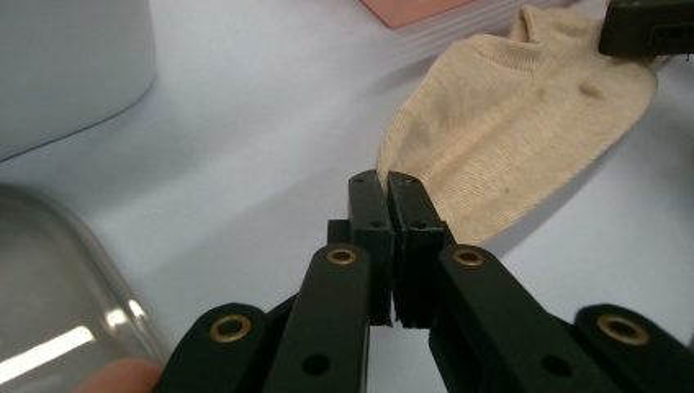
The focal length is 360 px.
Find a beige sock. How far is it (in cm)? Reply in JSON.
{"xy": [524, 102], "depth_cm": 16.4}
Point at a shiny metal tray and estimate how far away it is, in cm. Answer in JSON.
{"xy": [76, 325], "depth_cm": 9.3}
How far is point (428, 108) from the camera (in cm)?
12.5
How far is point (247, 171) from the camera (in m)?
0.13
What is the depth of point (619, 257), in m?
0.15
